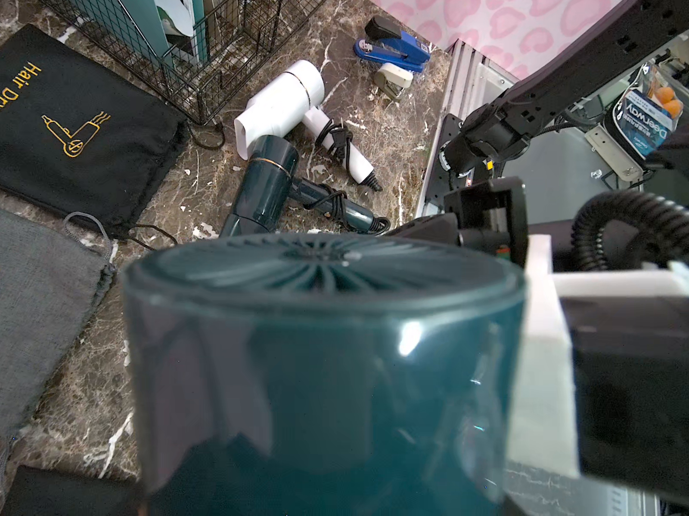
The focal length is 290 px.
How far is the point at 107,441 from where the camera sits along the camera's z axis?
0.950 ft

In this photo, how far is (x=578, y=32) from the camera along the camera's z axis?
0.64 m

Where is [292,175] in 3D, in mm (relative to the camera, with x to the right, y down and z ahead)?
(-74, -107, 392)

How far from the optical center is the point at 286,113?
40.4 cm

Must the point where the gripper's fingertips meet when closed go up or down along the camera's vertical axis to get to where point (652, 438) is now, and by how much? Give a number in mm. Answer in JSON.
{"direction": "up", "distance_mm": 21}

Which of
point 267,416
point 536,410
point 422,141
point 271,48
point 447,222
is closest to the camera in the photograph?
point 267,416

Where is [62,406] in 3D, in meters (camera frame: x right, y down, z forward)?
(-0.305, 0.151, 0.280)

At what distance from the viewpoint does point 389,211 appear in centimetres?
50.7

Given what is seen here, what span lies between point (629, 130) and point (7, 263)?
1161 millimetres

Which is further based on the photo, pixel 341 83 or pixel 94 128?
pixel 341 83

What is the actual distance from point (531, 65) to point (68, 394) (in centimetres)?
100.1

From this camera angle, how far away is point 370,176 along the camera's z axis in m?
0.47

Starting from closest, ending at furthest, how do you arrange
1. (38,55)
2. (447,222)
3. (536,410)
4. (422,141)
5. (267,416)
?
(267,416) → (536,410) → (447,222) → (38,55) → (422,141)

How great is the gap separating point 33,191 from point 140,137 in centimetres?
13.1

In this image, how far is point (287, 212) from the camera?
1.421 ft

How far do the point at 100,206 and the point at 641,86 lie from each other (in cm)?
115.6

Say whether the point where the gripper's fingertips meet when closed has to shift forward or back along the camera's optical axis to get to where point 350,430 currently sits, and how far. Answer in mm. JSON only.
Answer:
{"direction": "back", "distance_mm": 55}

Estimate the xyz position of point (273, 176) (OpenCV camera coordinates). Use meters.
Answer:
(-0.094, -0.099, 0.367)

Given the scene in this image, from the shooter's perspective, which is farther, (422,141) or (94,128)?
(422,141)

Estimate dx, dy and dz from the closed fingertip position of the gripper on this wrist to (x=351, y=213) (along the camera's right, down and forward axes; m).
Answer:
(0.018, -0.112, 0.334)

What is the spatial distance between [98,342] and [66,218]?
0.14m

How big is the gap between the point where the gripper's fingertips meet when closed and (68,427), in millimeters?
361

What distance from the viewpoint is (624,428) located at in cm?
5.8

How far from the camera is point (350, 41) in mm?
564

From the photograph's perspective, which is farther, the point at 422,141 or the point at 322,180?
the point at 422,141

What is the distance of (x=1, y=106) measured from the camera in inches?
11.71

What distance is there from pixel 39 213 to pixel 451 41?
0.84 m
